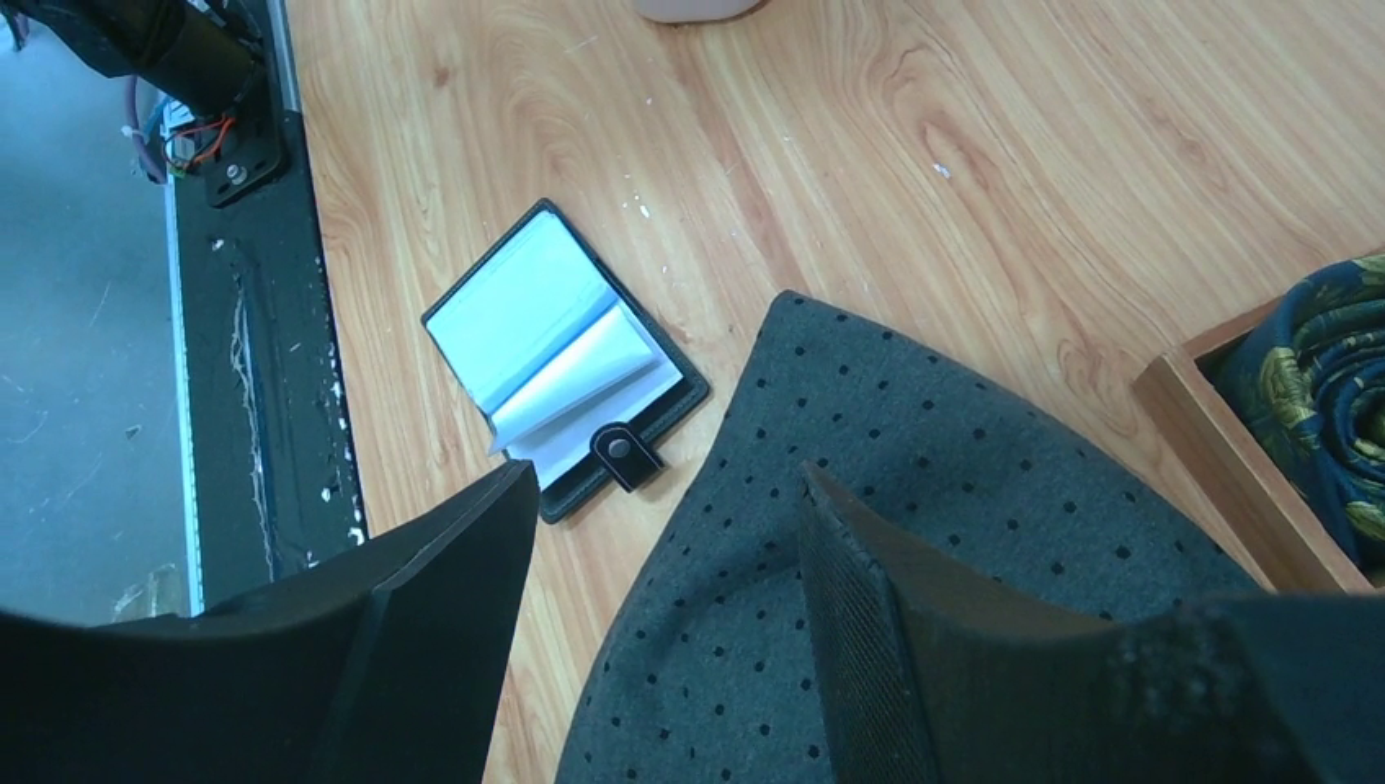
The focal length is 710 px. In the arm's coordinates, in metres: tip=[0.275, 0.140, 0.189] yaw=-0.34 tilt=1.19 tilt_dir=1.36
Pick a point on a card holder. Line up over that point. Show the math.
Card holder: at (598, 469)
Spot straight below the gripper: (794, 546)
Gap right in the picture ≈ -0.092 m
Gap up in the picture ≈ 0.038 m
Picture right, in the arm's axes = (cos(yaw), sin(yaw)) = (cos(-0.34), sin(-0.34)) = (0.943, -0.333)
Picture up, in the arm's axes = (-sin(yaw), cos(yaw)) = (0.333, 0.943)
Move = gap right × picture right + gap up × picture up = -0.092 × (0.943, -0.333) + 0.038 × (0.333, 0.943) = (-0.074, 0.066) m
Goal = tip + move = (0.275, 0.140) + (-0.074, 0.066) = (0.201, 0.206) m
Distance to move = √((-0.074)² + 0.066²) = 0.099 m
Lined up before moving (within 0.02 m)? 0.099 ≥ 0.02, so no
